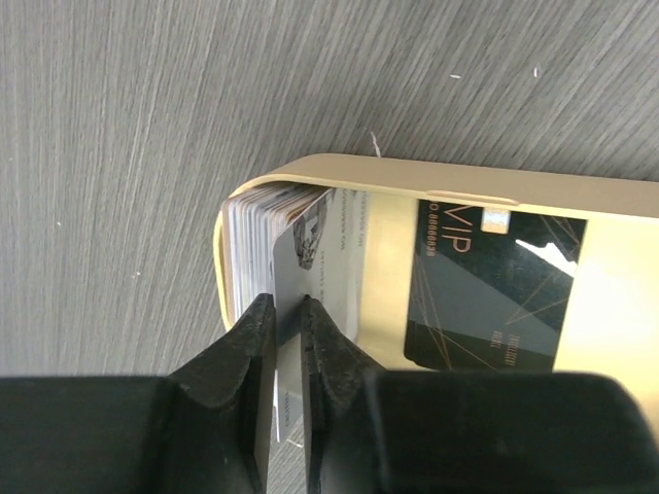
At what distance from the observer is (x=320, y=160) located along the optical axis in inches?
6.81

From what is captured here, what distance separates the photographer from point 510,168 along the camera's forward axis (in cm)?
16.2

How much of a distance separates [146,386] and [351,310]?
16.6 cm

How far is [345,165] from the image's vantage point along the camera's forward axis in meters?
0.16

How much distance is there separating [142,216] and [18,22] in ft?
0.41

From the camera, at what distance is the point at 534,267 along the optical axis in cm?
16.8

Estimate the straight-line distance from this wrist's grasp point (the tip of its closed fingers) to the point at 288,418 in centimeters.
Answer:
4.4

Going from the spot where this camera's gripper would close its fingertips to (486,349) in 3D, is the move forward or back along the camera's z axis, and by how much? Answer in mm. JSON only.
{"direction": "forward", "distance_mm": 41}

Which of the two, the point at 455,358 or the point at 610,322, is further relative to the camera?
the point at 455,358

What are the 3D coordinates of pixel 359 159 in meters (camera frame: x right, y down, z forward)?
(0.011, -0.034, 0.172)

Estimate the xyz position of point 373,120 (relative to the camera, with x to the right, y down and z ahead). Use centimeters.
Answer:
(1.6, -4.9, 17.5)

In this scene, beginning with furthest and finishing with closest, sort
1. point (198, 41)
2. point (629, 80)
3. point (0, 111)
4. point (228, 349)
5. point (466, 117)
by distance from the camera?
point (0, 111) → point (198, 41) → point (466, 117) → point (629, 80) → point (228, 349)

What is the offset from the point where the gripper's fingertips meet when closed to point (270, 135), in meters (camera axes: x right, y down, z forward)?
(-0.012, -0.068, 0.047)

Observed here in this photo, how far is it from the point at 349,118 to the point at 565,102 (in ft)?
0.24

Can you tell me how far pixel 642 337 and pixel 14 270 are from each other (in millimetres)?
405

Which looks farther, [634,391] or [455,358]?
[455,358]

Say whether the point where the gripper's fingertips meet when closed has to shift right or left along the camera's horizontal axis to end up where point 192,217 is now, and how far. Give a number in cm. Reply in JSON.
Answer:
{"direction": "left", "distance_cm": 6.0}

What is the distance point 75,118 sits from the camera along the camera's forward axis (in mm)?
242

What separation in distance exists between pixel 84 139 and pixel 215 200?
3.70 inches

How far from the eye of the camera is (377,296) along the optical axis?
0.20 meters

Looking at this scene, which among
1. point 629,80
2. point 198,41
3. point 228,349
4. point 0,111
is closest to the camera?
point 228,349

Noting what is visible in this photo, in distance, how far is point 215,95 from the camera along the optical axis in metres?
0.20

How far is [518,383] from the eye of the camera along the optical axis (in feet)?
0.12

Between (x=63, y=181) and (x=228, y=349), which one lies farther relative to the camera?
(x=63, y=181)

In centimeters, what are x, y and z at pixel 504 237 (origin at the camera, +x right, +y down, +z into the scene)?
(6.3, -0.4, 16.8)

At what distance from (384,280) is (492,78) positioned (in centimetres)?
8.9

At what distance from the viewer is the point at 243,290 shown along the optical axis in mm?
143
